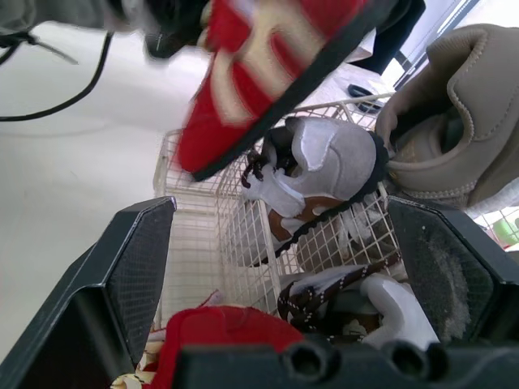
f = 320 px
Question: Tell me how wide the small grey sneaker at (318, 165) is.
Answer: 3.1 inches

